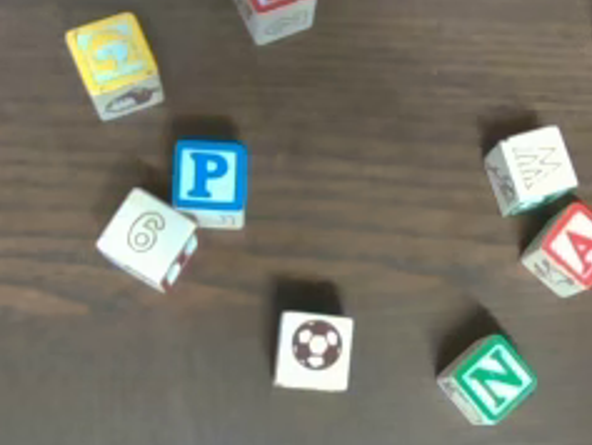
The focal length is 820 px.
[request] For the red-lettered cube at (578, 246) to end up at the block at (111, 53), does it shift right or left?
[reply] left
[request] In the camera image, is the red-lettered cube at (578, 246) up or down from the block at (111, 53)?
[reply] down
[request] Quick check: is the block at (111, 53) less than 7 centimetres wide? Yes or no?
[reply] Yes.
